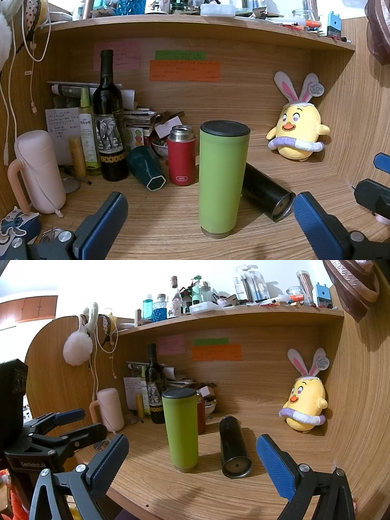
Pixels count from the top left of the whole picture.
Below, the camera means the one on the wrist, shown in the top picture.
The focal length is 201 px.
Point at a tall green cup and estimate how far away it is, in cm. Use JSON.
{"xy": [220, 180], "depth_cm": 25.5}
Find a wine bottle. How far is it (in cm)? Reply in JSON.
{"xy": [110, 128], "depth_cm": 38.5}
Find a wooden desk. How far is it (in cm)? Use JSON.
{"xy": [162, 259], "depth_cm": 24.7}
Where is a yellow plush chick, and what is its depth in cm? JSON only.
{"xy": [298, 134], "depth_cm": 53.1}
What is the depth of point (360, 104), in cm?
40.7
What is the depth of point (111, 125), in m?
0.386
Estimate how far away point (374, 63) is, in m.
0.341
